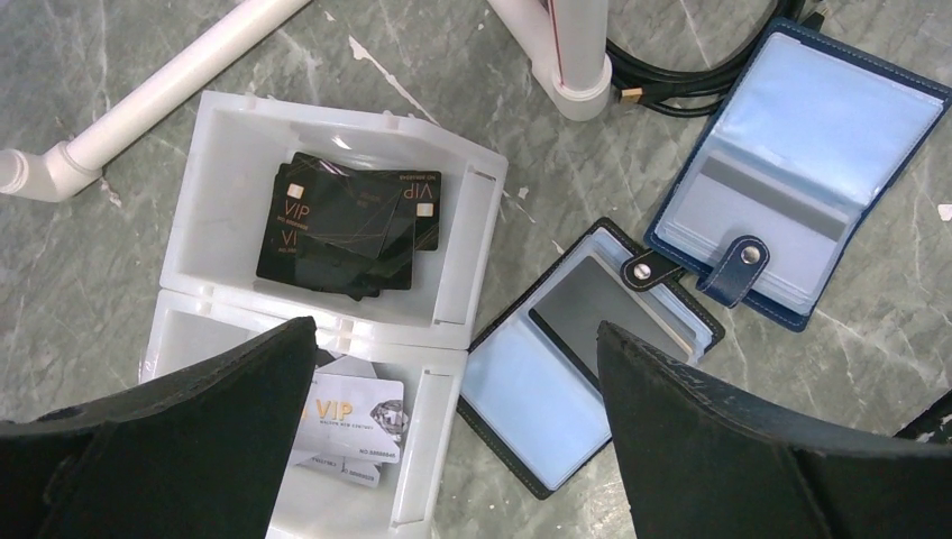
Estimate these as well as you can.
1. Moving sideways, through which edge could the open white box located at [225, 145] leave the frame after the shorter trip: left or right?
left
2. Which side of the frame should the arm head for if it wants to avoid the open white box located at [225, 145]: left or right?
right
